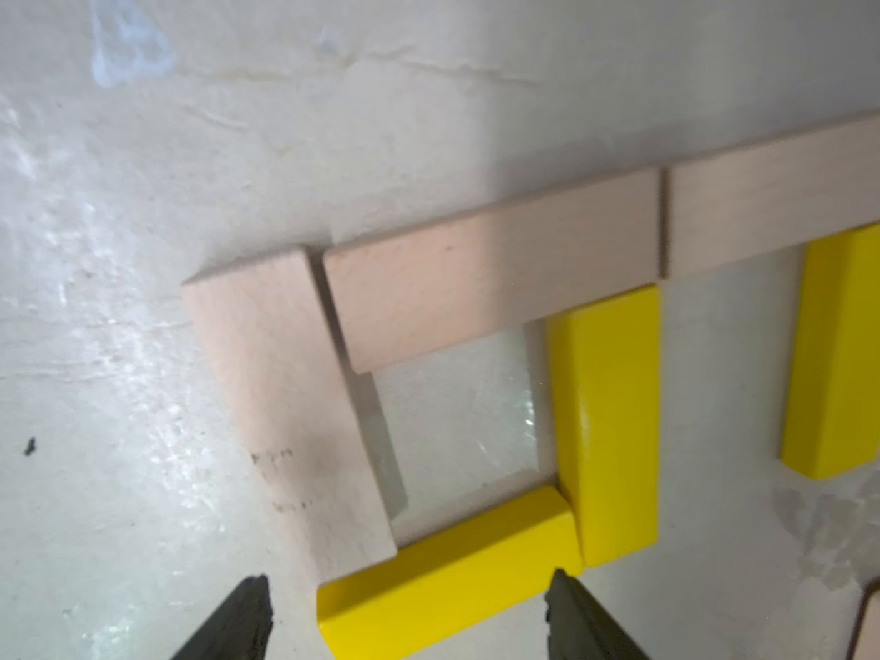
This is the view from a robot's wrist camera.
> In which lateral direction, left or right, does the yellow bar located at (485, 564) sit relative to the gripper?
That's right.
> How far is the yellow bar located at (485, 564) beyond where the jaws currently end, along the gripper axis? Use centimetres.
Approximately 3.8 cm.
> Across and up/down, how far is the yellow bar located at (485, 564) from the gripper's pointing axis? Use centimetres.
It's 2.4 cm to the right and 2.9 cm down in the gripper's frame.
